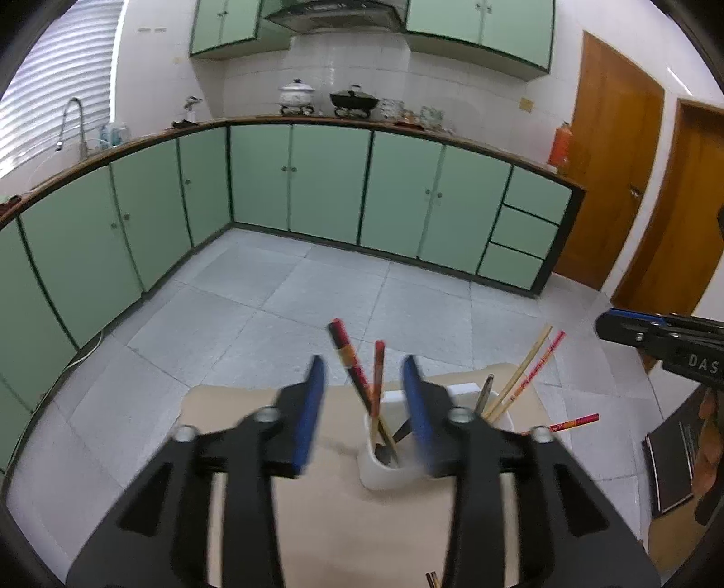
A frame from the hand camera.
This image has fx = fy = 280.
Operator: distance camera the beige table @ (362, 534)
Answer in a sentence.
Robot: From where the picture was taken, the beige table @ (362, 534) is about 0.23 m away.
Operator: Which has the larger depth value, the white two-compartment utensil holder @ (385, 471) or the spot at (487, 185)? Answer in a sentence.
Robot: Between the white two-compartment utensil holder @ (385, 471) and the spot at (487, 185), the more distant from the lens is the spot at (487, 185).
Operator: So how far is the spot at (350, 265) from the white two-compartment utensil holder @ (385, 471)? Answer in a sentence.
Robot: The Euclidean distance from the spot at (350, 265) to the white two-compartment utensil holder @ (385, 471) measures 1.44 m.
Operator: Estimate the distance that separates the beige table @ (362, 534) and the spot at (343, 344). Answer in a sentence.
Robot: Taking depth into account, the beige table @ (362, 534) and the spot at (343, 344) are 0.24 m apart.
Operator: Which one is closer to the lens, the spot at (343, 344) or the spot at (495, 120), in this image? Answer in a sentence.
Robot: Comparing how far the spot at (343, 344) and the spot at (495, 120) are from the camera, the nearer is the spot at (343, 344).
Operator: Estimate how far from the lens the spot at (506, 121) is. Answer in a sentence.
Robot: The spot at (506, 121) sits 1.42 m from the camera.
